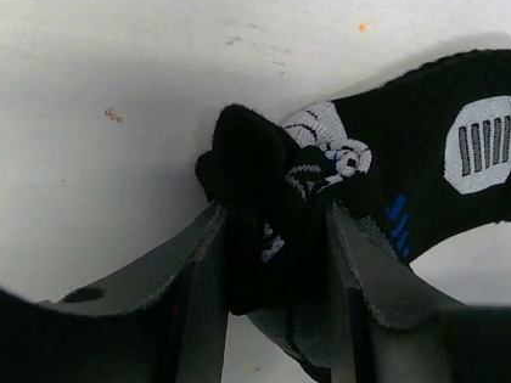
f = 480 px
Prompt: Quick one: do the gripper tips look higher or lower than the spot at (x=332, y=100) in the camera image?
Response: The gripper tips are lower in the camera image.

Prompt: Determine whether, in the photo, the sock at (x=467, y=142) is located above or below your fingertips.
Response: The sock at (x=467, y=142) appears above the fingertips in the photo.

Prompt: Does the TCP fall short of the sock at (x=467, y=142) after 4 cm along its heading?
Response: yes

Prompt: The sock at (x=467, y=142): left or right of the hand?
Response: Right, no doubt.

